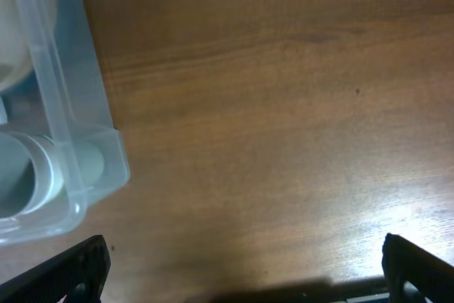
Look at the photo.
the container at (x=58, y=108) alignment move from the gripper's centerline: 15.0 cm to the left and 1.0 cm up.
